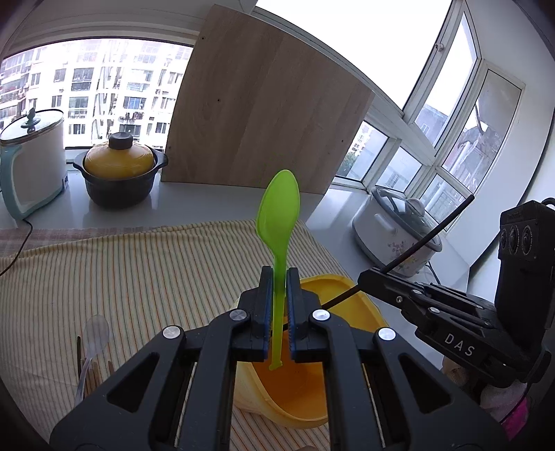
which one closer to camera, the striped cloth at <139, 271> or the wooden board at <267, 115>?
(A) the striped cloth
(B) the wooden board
(A) the striped cloth
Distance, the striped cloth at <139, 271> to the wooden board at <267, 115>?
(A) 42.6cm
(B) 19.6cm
(A) 42.6cm
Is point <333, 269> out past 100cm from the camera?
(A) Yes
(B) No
(B) No
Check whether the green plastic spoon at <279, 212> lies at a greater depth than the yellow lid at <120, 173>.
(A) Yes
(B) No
(B) No
